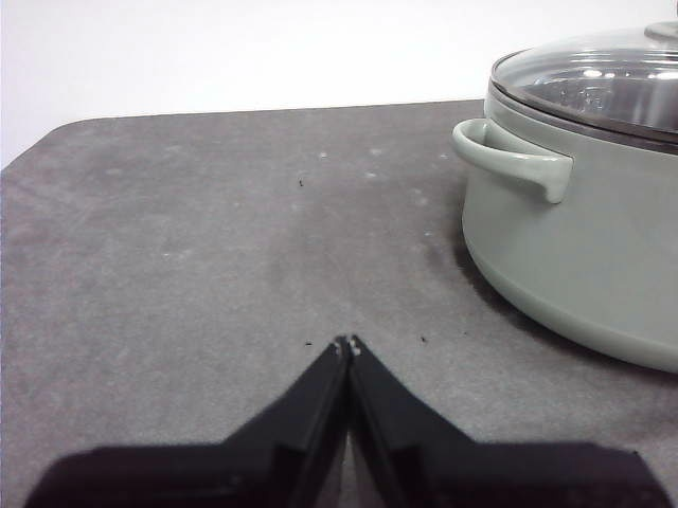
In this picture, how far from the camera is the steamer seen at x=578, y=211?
243 millimeters.

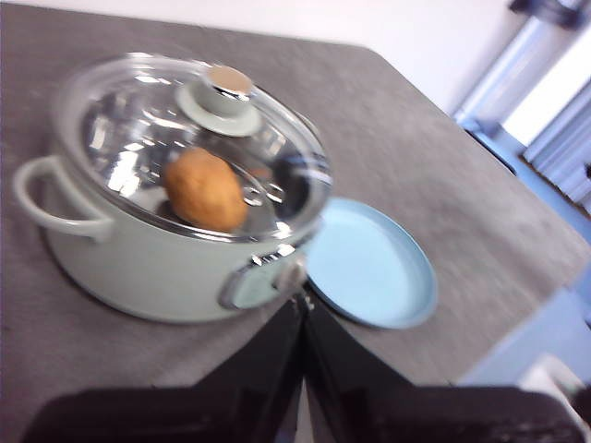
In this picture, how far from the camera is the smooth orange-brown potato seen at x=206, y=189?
370 millimeters.

